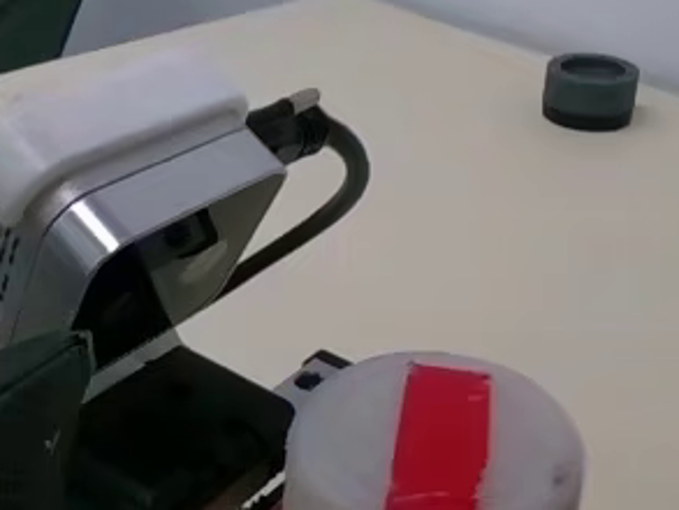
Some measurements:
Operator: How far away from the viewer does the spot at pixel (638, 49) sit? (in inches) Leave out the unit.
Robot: 28.4
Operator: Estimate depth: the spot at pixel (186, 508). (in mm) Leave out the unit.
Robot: 157
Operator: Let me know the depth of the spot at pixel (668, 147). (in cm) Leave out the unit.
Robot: 61.7
